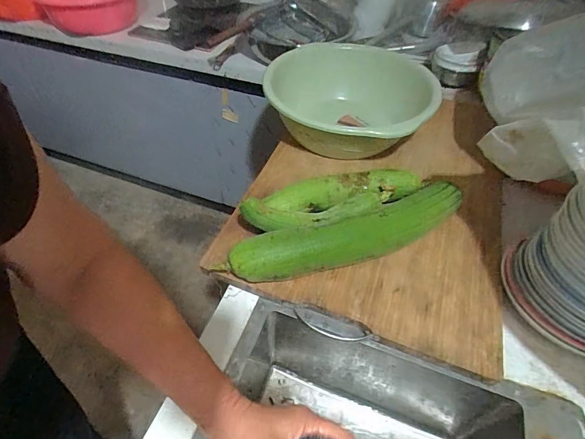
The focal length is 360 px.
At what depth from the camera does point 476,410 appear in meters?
0.514

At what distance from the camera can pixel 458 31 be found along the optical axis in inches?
36.29

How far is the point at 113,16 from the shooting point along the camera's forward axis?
1144 mm

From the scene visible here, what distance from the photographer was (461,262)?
58.2cm

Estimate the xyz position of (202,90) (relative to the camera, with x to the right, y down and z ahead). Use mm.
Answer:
(-289, -409, 1112)

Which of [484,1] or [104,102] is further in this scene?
[104,102]

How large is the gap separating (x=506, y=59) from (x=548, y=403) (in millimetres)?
567

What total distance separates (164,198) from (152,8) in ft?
2.575

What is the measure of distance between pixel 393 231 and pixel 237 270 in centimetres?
23.0

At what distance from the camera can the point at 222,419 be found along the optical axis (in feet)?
1.057

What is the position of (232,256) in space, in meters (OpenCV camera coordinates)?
(-0.086, 0.052, 0.496)

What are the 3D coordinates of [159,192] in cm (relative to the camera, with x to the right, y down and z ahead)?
(-63.5, -12.8, 164.2)

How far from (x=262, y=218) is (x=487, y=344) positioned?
342 mm

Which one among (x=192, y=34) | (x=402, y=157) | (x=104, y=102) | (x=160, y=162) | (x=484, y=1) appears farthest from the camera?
(x=160, y=162)

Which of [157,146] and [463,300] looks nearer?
[463,300]

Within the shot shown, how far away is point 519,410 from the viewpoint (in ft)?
1.544

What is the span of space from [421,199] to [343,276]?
168 millimetres

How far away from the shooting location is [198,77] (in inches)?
42.34

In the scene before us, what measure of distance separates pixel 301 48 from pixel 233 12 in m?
0.472

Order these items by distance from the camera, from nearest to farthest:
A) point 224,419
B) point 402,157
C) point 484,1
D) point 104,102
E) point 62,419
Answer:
point 224,419, point 62,419, point 402,157, point 484,1, point 104,102

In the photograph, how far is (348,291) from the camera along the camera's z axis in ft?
1.762

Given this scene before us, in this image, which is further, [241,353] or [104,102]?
[104,102]

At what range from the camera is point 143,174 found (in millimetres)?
1552
